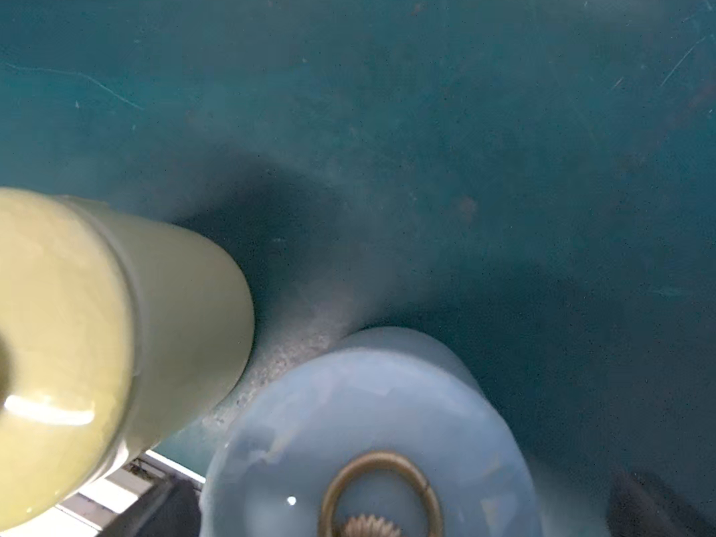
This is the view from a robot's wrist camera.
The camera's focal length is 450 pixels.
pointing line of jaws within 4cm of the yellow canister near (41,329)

no

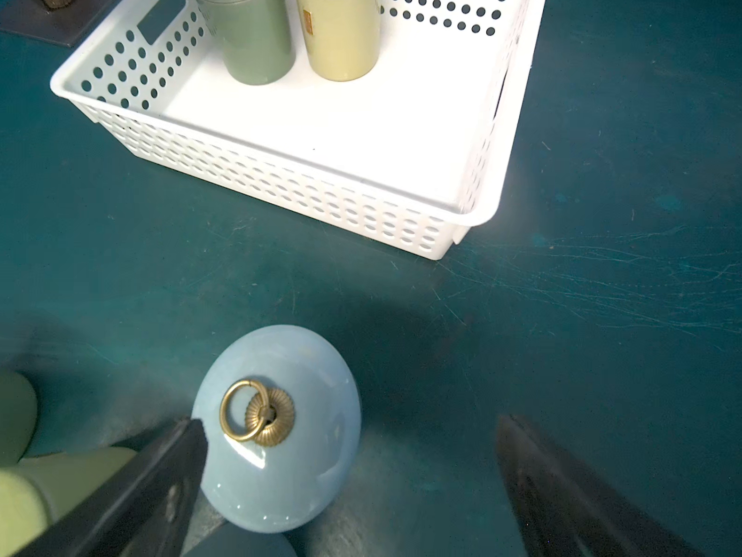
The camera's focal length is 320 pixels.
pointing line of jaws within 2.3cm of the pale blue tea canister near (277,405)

no

